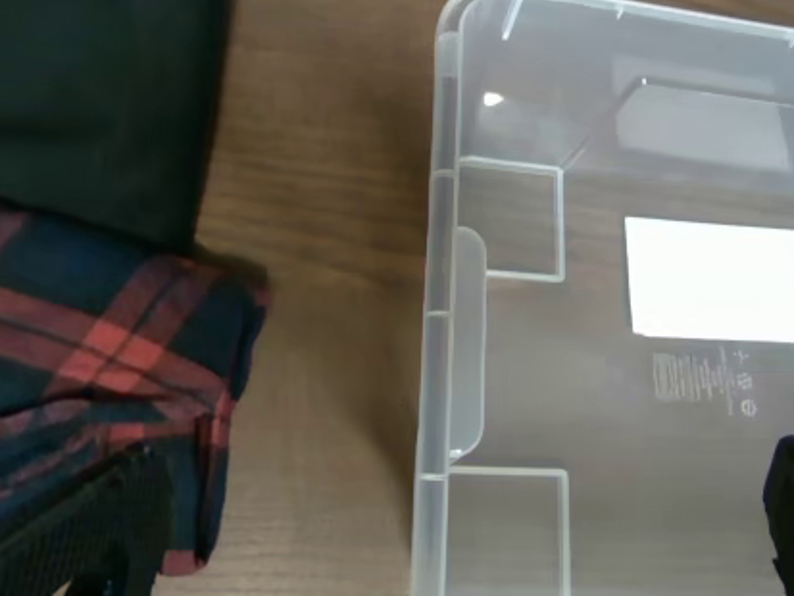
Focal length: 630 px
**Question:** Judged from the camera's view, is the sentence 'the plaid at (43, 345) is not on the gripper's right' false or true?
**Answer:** true

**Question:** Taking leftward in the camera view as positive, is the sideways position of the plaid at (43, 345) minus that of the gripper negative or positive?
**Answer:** positive

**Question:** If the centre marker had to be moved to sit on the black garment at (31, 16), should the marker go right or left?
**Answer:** left

